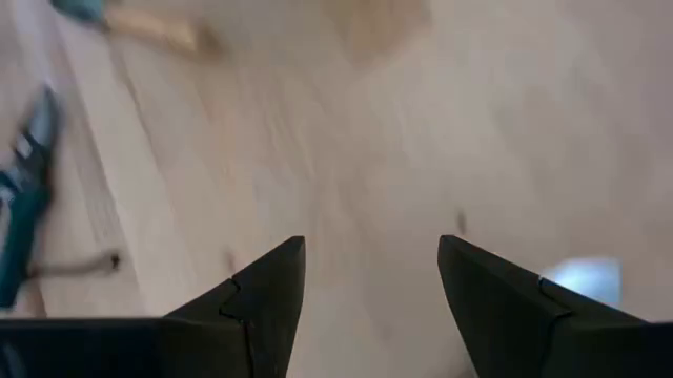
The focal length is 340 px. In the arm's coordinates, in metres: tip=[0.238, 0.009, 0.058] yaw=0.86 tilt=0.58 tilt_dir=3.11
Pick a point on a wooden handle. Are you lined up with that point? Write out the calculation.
Wooden handle: pixel (183, 35)
Spot straight below the gripper: (409, 238)
Gap right in the image ≈ -0.142 m
Gap up in the image ≈ 0.130 m
Image right, in the arm's axes = (cos(yaw), sin(yaw)) = (cos(0.86), sin(0.86)) = (0.652, 0.758)
Image up, in the arm's axes = (-sin(yaw), cos(yaw)) = (-0.758, 0.652)
Move = gap right · image right + gap up · image up = -0.142 · (0.652, 0.758) + 0.130 · (-0.758, 0.652) = (-0.191, -0.023) m
Goal = tip + move = (0.238, 0.009) + (-0.191, -0.023) = (0.047, -0.014) m
Length of the move = √((-0.191)² + (-0.023)²) = 0.192 m
Lined up (within 0.02 m)? 0.192 ≥ 0.02, so no
